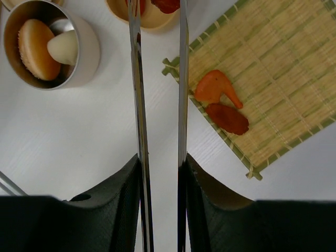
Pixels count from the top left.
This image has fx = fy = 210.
object width the pale cream ball @ (63, 46) ... 42 mm
point-to-point distance the round steel bowl @ (89, 52)–the pale cream ball @ (63, 46) ... 34 mm
estimated depth of the round steel bowl @ (89, 52) ... 287 mm
